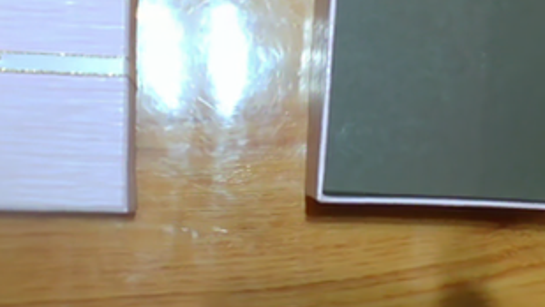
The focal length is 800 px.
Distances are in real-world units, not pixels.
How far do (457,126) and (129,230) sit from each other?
183 mm

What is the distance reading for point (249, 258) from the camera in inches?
16.70

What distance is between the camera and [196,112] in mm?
425

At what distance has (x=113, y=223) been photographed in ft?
1.381

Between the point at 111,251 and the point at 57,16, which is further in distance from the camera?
the point at 111,251

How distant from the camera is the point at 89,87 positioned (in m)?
0.390

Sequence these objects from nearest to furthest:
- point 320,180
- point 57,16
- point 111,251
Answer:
point 320,180, point 57,16, point 111,251

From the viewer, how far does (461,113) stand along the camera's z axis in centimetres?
43.0

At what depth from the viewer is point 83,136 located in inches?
15.34

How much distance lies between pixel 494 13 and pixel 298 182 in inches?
5.34

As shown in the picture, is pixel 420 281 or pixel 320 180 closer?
pixel 320 180

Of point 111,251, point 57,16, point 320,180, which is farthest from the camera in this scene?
point 111,251

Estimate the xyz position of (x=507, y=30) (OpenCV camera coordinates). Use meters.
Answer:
(0.123, -0.064, 0.433)

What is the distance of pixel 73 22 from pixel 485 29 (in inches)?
8.40

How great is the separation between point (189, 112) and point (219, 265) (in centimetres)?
8.4

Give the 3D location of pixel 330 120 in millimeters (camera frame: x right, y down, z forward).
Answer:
(31, -17, 426)

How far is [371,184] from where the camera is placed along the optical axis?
1.399ft

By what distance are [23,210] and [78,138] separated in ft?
0.150

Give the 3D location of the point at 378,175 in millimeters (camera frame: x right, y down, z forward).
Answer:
(56, 12, 427)

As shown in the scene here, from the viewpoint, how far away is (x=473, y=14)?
43.2 cm

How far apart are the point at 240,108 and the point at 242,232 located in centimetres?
6.6

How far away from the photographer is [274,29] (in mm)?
428

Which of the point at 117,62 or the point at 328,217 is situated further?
the point at 328,217
